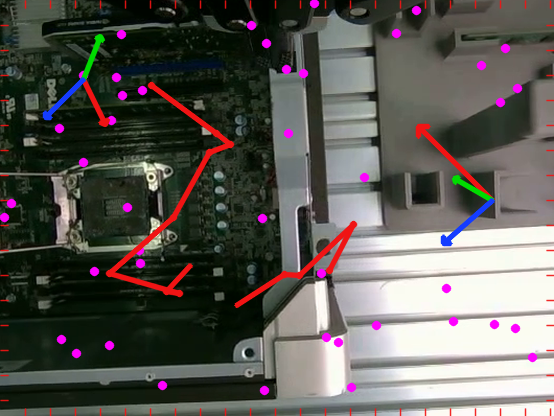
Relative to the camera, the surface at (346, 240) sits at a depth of 36.7 centimeters.
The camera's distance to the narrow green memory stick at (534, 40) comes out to 33.7 centimeters.
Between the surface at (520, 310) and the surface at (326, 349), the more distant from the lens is the surface at (520, 310).
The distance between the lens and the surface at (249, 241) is 35.3 centimeters.
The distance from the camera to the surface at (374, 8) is 10.5 centimeters.
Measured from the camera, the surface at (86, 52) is 31.4 centimeters away.
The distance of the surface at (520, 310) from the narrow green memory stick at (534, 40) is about 23.5 centimeters.
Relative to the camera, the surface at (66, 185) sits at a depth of 35.7 centimeters.
